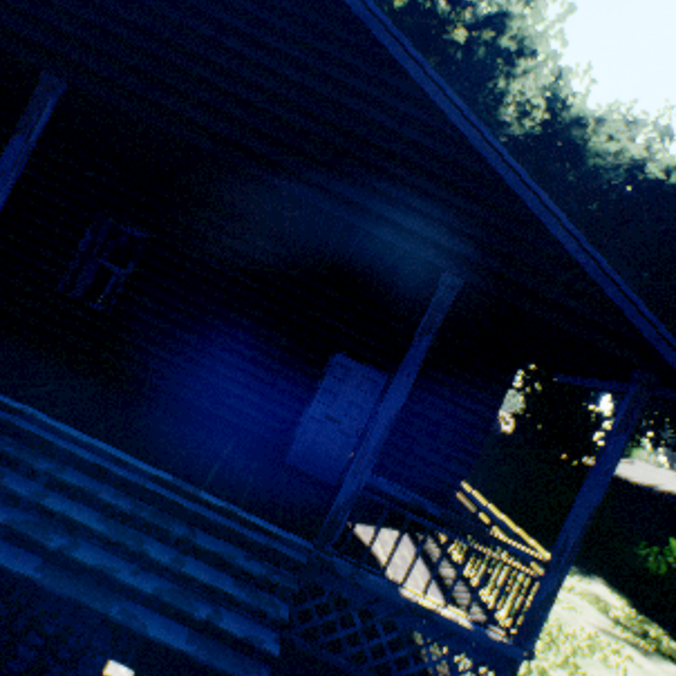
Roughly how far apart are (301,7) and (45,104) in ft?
9.99

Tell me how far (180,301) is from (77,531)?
5.73 metres

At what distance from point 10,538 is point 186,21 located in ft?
19.1

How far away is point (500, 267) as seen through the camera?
8107 mm

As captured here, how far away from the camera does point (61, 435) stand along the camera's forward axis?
7.72 meters

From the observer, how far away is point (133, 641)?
6442mm

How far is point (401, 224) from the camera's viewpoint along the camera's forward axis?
8044 millimetres

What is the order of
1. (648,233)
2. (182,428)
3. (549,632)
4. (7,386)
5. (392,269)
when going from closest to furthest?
(7,386) → (392,269) → (182,428) → (549,632) → (648,233)

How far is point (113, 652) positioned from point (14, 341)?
23.3 ft

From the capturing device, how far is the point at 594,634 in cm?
1657

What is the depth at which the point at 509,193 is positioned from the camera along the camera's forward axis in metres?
8.11

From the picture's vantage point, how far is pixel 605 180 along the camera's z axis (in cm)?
3908

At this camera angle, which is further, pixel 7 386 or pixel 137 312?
pixel 137 312

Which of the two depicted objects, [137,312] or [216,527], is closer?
[216,527]

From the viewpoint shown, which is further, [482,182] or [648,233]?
[648,233]

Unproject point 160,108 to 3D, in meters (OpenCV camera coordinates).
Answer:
(-1.99, -2.58, 7.89)

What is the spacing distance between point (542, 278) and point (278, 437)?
638cm

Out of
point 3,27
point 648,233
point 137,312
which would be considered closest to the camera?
point 3,27

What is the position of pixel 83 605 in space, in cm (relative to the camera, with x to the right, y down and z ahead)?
(-221, 231, 630)

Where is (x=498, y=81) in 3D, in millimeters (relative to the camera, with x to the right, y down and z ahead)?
(10037, -16210, 44545)

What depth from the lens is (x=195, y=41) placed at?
7.91 metres

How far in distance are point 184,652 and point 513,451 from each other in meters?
27.3

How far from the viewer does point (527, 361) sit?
12.5m
